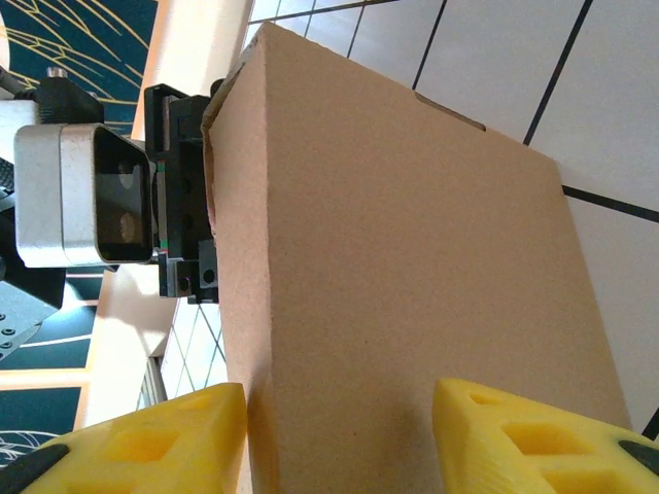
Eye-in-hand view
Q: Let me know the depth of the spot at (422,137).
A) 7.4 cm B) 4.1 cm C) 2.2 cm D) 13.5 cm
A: D) 13.5 cm
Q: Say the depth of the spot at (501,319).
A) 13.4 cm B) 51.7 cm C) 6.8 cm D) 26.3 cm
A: A) 13.4 cm
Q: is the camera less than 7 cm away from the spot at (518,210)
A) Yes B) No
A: B) No
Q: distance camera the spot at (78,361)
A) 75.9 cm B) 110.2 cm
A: A) 75.9 cm
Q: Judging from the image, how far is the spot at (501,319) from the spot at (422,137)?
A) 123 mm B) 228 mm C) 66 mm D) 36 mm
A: C) 66 mm
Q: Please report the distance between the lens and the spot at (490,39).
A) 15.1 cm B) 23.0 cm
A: B) 23.0 cm
